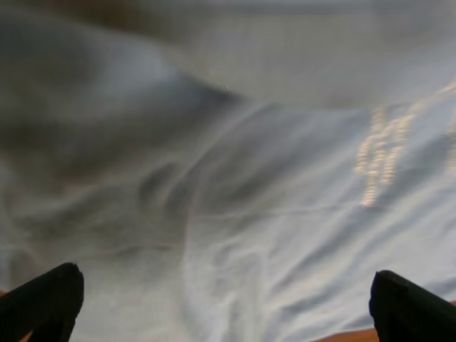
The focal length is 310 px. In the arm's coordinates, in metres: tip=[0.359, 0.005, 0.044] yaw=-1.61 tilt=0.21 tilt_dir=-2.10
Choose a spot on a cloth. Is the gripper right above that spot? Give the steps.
Cloth: pixel (229, 203)
Going straight down, the gripper lands at: (206, 189)
Gap right in the image ≈ 0.010 m
Gap up in the image ≈ -0.010 m
Image right, in the arm's axes = (cos(yaw), sin(yaw)) = (cos(-1.61), sin(-1.61)) = (-0.039, -0.999)
Image up, in the arm's axes = (-sin(yaw), cos(yaw)) = (0.999, -0.039)
Move = gap right * image right + gap up * image up = 0.010 * (-0.039, -0.999) + (-0.010) * (0.999, -0.039) = (-0.010, -0.010) m
Target = tip + move = (0.359, 0.005) + (-0.010, -0.010) = (0.349, -0.005) m
Length of the move = sqrt((-0.010)^2 + (-0.010)^2) = 0.014 m
Lined up (within 0.02 m)? 0.014 < 0.02, so yes
